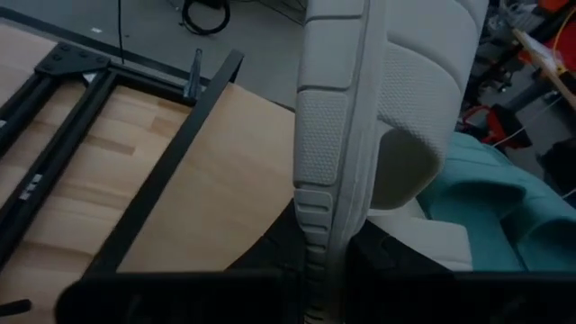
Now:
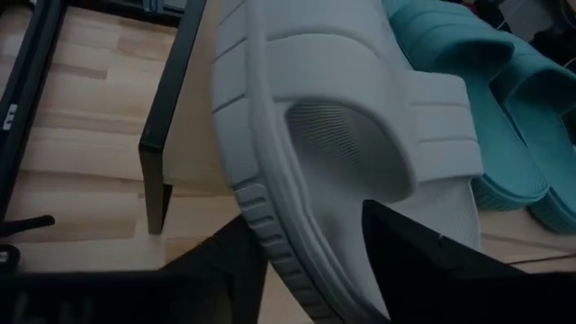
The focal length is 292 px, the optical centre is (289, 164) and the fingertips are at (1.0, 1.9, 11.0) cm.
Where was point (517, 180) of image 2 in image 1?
out of view
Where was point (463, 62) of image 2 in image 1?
[473, 195]
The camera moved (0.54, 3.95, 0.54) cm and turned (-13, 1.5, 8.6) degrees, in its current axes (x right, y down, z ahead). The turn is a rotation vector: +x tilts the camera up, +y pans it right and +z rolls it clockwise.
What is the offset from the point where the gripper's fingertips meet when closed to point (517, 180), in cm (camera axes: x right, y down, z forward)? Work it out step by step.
Match in image 1: out of view, so can't triangulate
Depth: about 22.6 cm
Right of the camera: about 17.9 cm
Down from the camera: about 1.2 cm
From the fingertips = (right, down, depth) - fingertips = (17.9, 1.2, 22.6) - (1.0, 1.9, 11.0) = (16.9, -0.7, 11.6) cm
If I closed now, would that point be between the fingertips? no
